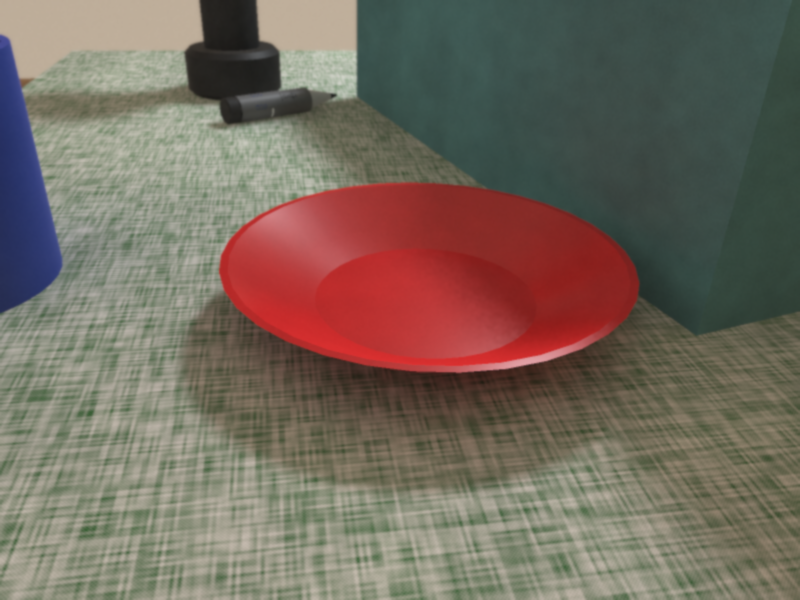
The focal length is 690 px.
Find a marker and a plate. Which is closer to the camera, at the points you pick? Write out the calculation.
Marker: pixel (271, 104), depth ≈ 48.2 cm
Plate: pixel (428, 277), depth ≈ 27.9 cm
Compare the depths: 27.9 < 48.2
Answer: plate
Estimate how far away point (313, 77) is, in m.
0.614
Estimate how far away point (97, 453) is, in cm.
19.1
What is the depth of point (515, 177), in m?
0.352
